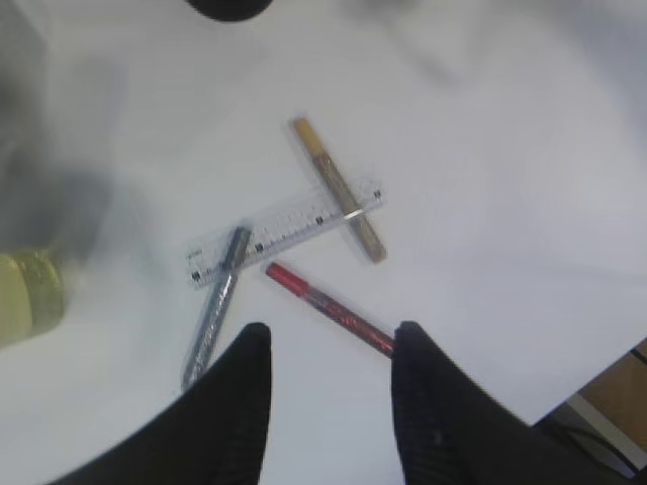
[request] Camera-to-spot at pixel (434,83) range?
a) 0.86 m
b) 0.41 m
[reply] b)
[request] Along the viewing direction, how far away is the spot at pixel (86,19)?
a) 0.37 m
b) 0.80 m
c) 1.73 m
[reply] a)
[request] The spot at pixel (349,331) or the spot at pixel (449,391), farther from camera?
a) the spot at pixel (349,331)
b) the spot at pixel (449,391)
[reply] a)
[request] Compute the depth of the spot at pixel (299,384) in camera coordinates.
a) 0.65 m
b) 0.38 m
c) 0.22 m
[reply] b)
